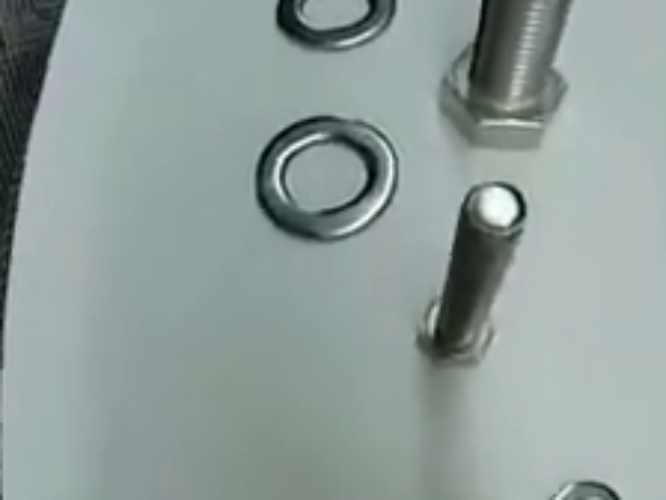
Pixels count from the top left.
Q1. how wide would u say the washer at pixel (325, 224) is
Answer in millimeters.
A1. Looks like 35 millimeters.

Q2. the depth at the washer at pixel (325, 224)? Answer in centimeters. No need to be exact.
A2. 15 centimeters, roughly.

